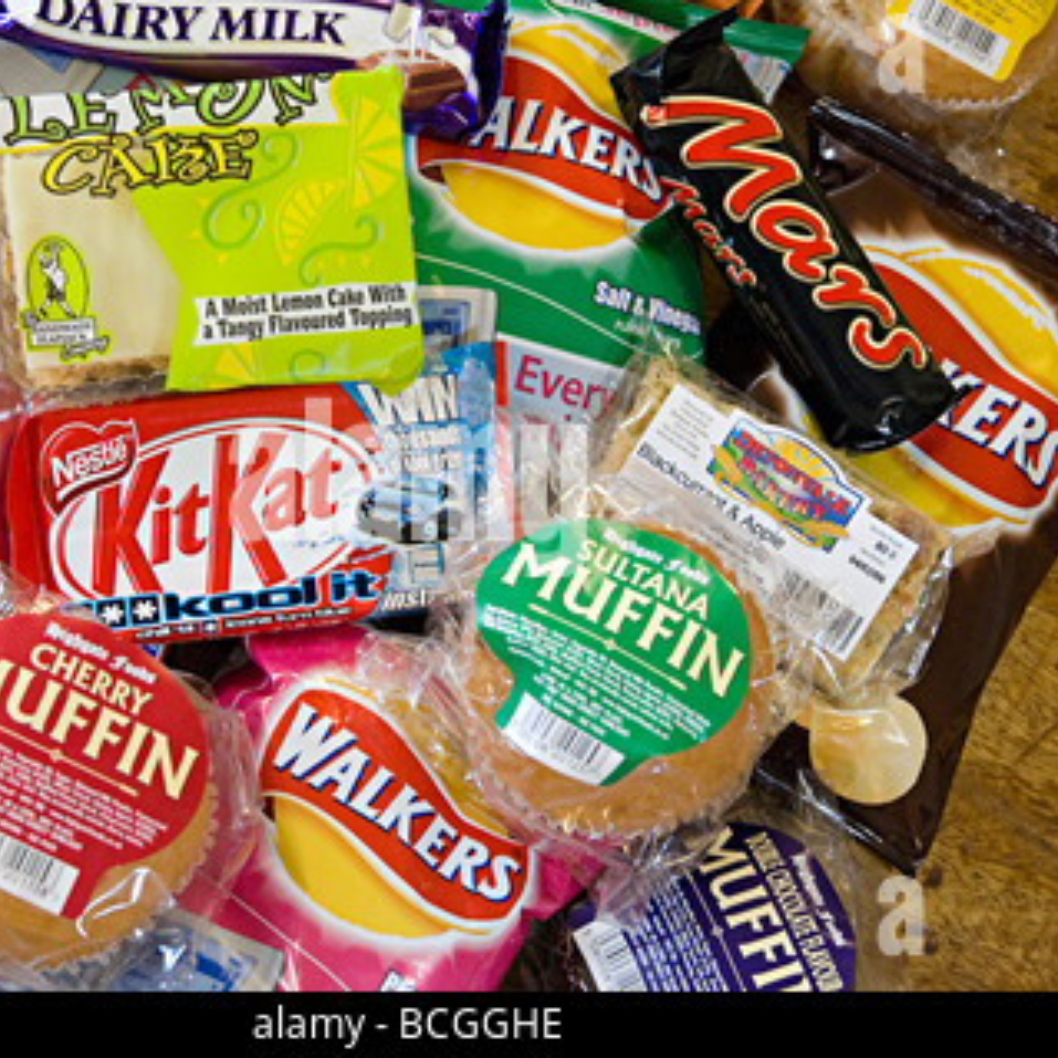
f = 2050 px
The true length of the black chocolate bar wrapper near (781, 243), not its pixel size, is 125mm.
Looking through the camera, the black chocolate bar wrapper near (781, 243) is about 553mm away.
The estimated depth of the red muffin label near (54, 757) from the camera is 502mm.
